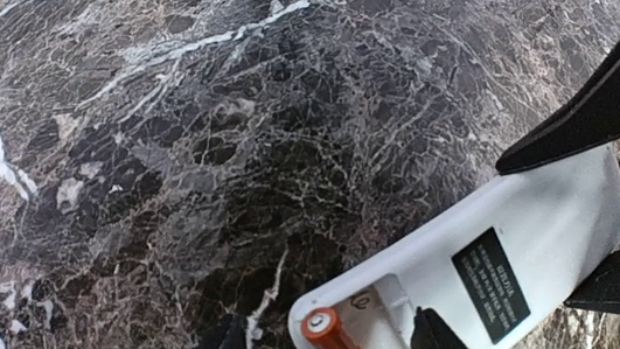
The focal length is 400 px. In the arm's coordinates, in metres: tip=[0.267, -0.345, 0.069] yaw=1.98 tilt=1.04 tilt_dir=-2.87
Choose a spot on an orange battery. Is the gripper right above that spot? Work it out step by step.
Orange battery: at (324, 332)
Spot straight below the gripper: (330, 330)
Offset right in the image: about -0.001 m
Offset up in the image: about -0.001 m
Image right, in the arm's axes = (cos(yaw), sin(yaw)) = (cos(1.98), sin(1.98)) = (-0.398, 0.917)
Image up, in the arm's axes = (-sin(yaw), cos(yaw)) = (-0.917, -0.398)
Move = offset right * image right + offset up * image up = -0.001 * (-0.398, 0.917) + (-0.001) * (-0.917, -0.398) = (0.001, -0.001) m
New position = tip + move = (0.267, -0.345) + (0.001, -0.001) = (0.268, -0.346) m
Distance to move = sqrt(0.001^2 + (-0.001)^2) = 0.001 m
Lined up (within 0.02 m)? 0.001 < 0.02, so yes
